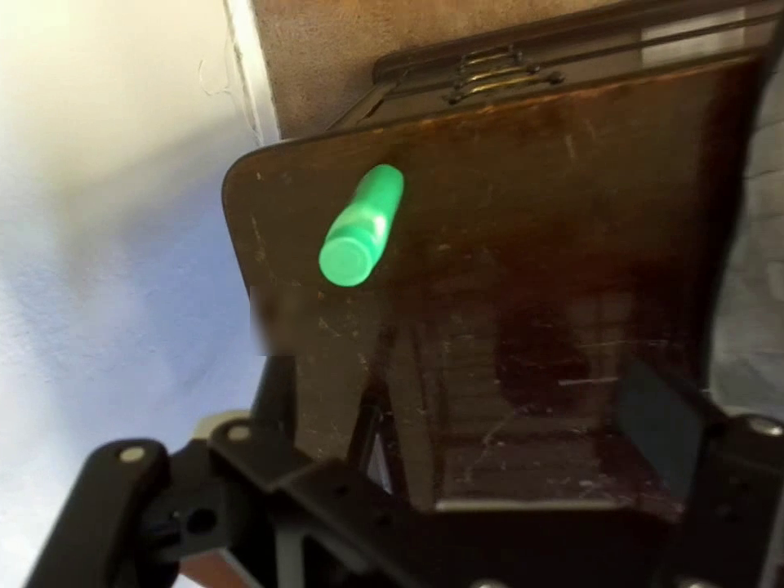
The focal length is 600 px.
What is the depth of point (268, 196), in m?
0.340
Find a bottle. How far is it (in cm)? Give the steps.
Pixel: (363, 221)
Edges: (340, 213), (388, 237)
Size in the image = sqrt((388 - 340)^2 + (237 - 213)^2) = 54 px
Real size ≈ 2.3 cm
Depth = focal length * real size / size in the image = 600 * 2.3 / 54 = 25.6 cm
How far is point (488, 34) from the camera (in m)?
0.892
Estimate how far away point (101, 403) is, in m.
0.595
